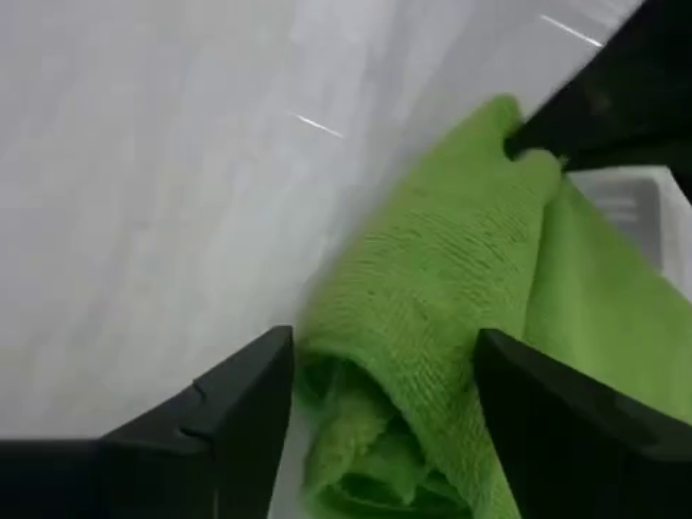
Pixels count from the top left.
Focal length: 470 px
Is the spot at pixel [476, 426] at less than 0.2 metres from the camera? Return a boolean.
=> true
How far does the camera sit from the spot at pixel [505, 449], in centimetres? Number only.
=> 9.0
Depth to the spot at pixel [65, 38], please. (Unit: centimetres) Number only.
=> 14.7
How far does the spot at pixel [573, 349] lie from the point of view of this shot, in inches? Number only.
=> 6.2
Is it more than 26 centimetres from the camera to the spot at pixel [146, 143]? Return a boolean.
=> false
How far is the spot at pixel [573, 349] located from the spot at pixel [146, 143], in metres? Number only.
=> 0.154
